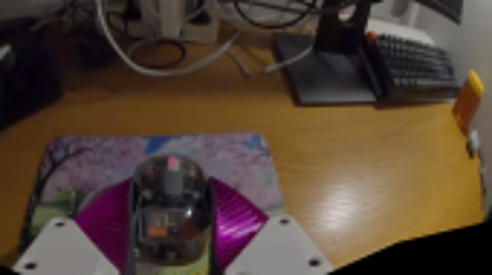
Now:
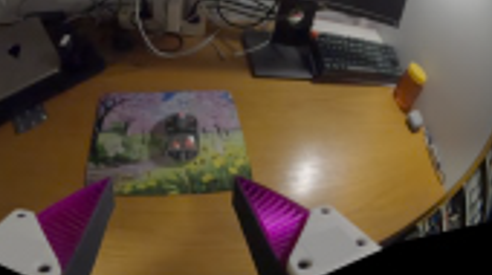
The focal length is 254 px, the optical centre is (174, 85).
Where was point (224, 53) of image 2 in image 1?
[249, 68]
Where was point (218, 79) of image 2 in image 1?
[241, 111]
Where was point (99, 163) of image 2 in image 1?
hidden
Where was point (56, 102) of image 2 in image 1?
out of view
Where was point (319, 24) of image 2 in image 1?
[370, 24]
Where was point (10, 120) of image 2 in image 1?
out of view
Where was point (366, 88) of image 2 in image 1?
[429, 109]
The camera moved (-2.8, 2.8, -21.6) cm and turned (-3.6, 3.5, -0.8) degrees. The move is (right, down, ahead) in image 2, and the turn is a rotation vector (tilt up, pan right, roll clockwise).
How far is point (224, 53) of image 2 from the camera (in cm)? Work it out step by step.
In image 1: (249, 68)
Lens distortion: small
With the camera's turn undone = (249, 68) rotated by (3.6, -3.5, 0.8) degrees = (233, 53)
Parallax in x = 233 - 224 = 9 px, too small to triangulate
Depth by eye ≈ 61.3 cm
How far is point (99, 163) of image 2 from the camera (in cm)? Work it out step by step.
In image 1: hidden, so can't triangulate
Depth by eye ≈ 38.7 cm
